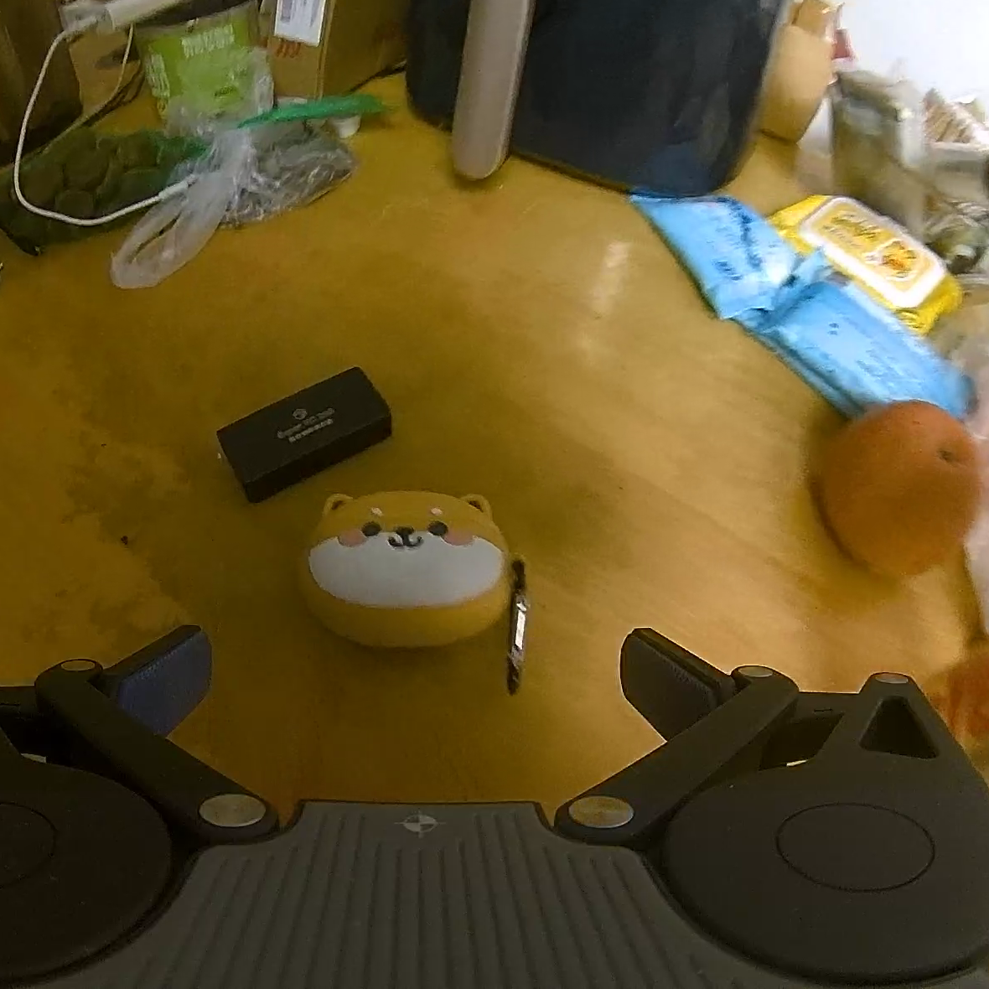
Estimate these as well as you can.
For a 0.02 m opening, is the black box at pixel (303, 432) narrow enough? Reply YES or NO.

NO

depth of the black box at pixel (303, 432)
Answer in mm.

~251 mm

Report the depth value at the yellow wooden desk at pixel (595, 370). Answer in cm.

~29.2 cm

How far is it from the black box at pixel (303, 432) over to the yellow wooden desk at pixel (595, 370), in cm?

~14.2 cm

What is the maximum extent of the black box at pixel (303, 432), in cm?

~6.9 cm

